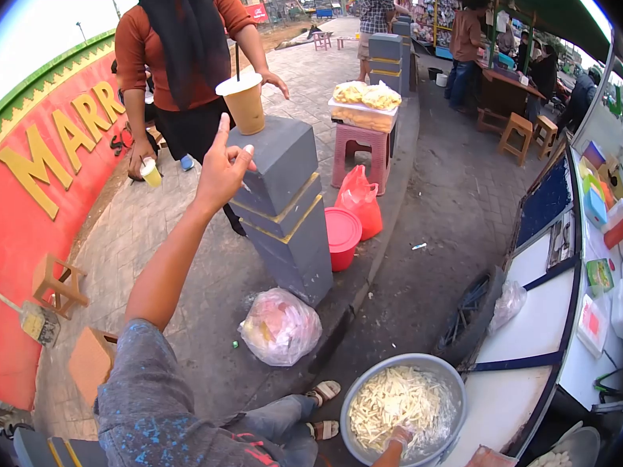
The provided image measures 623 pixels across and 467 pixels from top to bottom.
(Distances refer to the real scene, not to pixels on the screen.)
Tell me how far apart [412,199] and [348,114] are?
3.073 feet

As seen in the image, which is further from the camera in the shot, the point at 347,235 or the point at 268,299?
the point at 347,235

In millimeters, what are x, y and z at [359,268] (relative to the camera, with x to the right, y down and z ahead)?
(248, 178, 1239)

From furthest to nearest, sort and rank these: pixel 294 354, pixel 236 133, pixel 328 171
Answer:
pixel 328 171 → pixel 294 354 → pixel 236 133

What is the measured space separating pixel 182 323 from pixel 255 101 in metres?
1.287

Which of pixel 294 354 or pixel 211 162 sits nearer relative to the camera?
pixel 211 162

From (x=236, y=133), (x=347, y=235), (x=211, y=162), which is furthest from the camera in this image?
(x=347, y=235)

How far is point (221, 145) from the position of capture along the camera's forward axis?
12.50 inches

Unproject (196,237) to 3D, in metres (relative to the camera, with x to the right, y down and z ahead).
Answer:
(-0.164, 0.005, 0.321)

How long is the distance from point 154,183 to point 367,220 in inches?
38.38

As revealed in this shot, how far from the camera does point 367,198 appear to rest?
1069 millimetres

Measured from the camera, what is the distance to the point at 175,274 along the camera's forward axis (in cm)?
30.9

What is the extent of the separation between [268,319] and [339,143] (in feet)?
3.302

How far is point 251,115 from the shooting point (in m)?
0.423

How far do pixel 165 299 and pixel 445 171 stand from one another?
7.621ft

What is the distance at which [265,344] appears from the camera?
99.7 cm

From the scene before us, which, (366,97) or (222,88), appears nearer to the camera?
(222,88)

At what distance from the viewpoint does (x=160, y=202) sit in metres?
1.739

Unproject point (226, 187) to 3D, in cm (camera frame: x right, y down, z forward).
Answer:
(-11.7, -6.4, 31.7)

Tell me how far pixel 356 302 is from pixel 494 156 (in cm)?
223.7

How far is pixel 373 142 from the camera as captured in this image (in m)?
1.235

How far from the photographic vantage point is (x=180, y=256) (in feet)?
1.000

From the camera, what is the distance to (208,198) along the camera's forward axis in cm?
31.1
